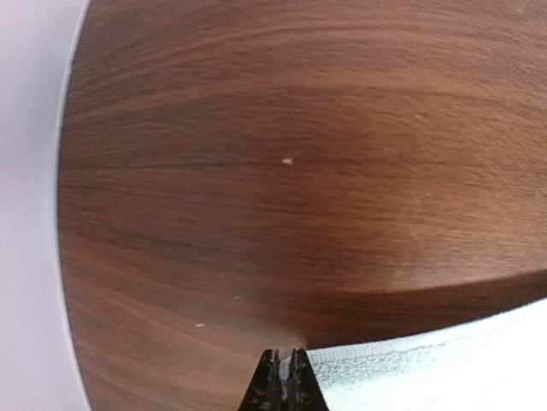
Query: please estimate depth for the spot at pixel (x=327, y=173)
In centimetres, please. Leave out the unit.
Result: 11.0
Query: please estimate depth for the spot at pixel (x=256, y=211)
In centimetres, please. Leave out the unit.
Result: 11.8
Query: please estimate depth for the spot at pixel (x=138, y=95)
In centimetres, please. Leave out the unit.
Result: 12.8
